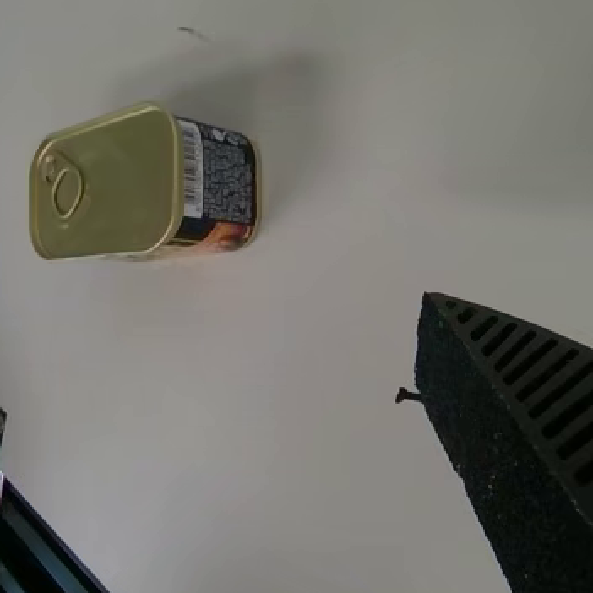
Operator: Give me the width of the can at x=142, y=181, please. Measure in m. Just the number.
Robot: 0.059
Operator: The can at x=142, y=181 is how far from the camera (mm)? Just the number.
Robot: 255
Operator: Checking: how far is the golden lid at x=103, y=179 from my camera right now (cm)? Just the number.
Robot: 27.3
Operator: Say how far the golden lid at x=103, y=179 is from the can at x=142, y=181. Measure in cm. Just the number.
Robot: 2.7
